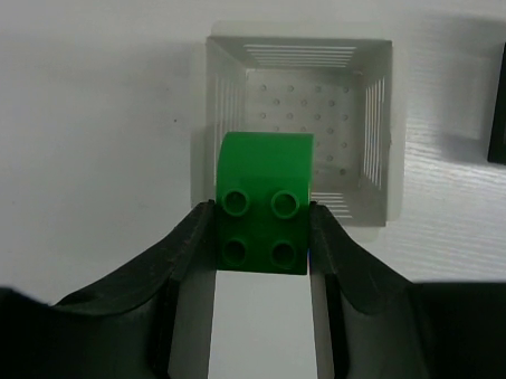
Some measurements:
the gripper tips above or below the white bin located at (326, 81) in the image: Below.
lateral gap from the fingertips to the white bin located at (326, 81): Right 0.034 metres.
